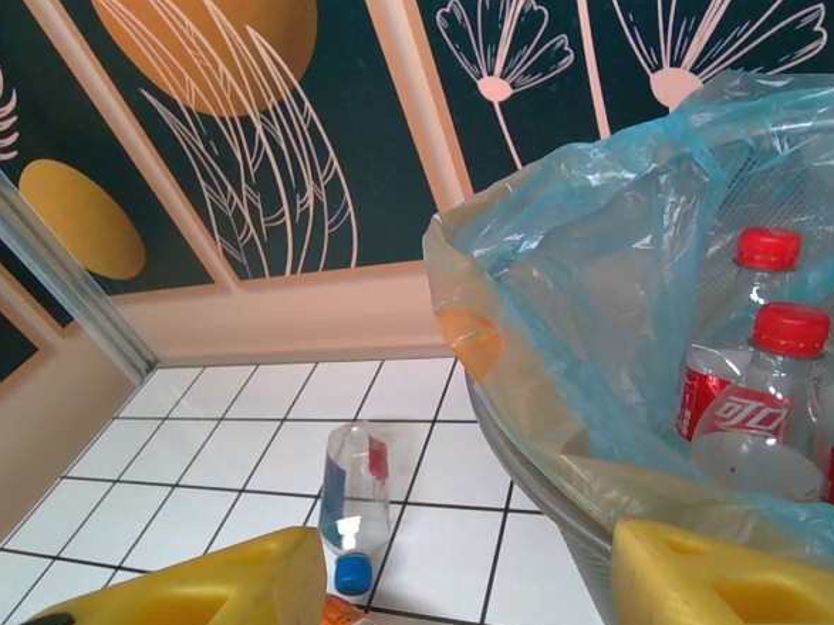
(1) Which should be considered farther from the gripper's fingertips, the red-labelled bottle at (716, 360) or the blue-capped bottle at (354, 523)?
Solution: the blue-capped bottle
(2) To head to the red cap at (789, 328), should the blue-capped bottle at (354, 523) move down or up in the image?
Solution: up
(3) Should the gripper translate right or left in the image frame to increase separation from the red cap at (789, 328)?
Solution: left
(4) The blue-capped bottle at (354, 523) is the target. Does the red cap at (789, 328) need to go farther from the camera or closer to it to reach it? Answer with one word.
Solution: farther
